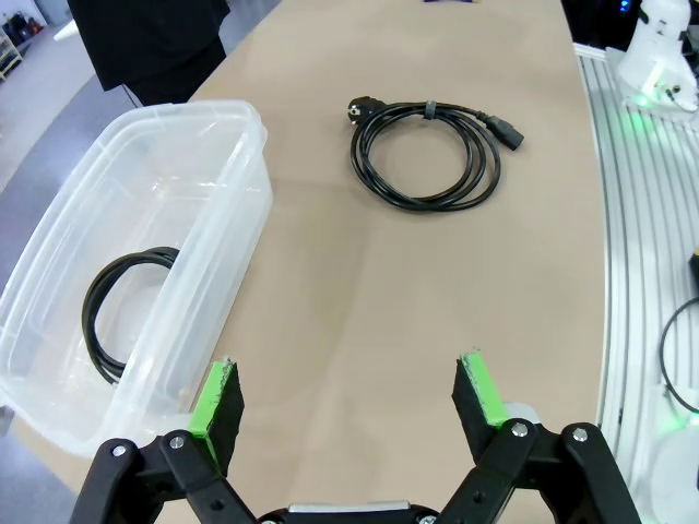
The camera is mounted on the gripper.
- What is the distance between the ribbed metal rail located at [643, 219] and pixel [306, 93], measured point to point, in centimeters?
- 56.3 centimetres
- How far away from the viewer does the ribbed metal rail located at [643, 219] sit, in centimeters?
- 51.2 centimetres
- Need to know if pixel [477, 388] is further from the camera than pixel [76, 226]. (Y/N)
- N
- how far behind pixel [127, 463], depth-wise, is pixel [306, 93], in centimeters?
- 44.1 centimetres
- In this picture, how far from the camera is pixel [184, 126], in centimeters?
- 37.2 centimetres
